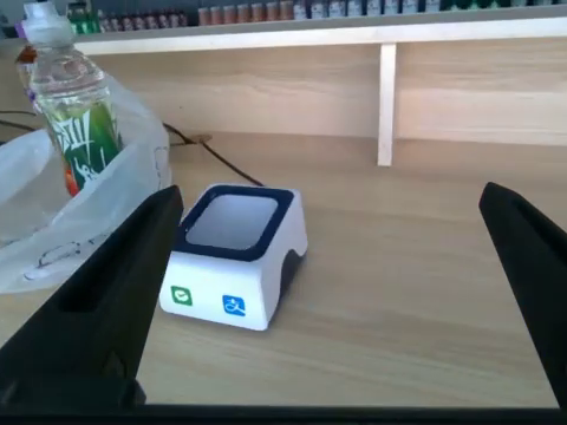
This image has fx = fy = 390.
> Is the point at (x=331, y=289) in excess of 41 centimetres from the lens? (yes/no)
No
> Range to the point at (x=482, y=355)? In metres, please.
0.256 metres
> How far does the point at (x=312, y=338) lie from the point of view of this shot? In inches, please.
11.3 inches
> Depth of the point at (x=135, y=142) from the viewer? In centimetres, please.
44.1 centimetres
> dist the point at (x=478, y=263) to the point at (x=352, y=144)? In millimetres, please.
303 millimetres
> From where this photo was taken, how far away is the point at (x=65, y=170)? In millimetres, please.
497 millimetres
